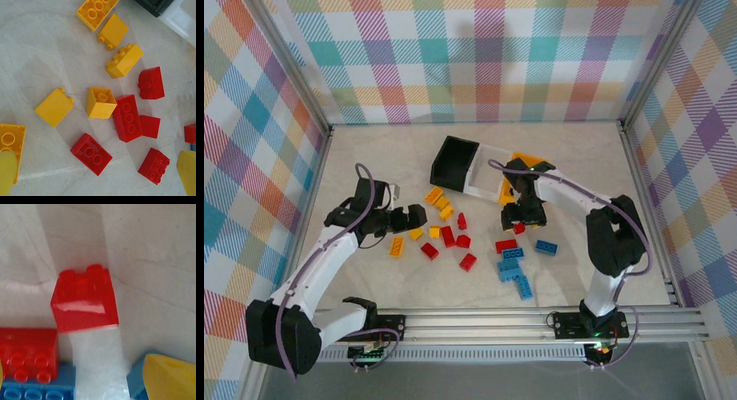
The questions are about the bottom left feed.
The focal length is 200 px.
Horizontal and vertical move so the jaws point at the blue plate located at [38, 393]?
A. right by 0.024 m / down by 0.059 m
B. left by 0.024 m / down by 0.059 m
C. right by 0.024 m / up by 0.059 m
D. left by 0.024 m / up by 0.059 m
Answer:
B
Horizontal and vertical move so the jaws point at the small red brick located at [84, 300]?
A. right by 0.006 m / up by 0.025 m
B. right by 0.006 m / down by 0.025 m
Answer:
A
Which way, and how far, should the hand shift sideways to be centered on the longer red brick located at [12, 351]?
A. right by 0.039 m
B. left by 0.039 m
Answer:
B
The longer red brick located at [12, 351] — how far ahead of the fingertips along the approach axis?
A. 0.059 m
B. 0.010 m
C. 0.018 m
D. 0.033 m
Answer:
D
